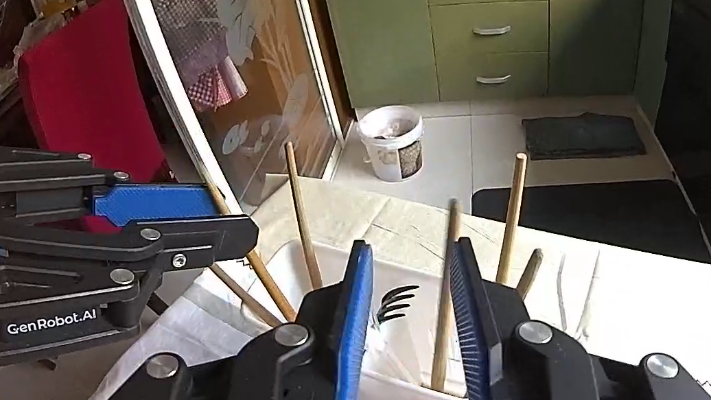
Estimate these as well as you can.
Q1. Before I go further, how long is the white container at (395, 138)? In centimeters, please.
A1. about 29.8 cm

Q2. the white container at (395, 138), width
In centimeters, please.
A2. about 21.2 cm

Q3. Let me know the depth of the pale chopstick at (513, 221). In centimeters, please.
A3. about 17.9 cm

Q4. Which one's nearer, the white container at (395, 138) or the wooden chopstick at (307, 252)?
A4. the wooden chopstick

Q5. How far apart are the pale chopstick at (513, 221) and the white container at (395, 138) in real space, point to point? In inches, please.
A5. about 58.3 in

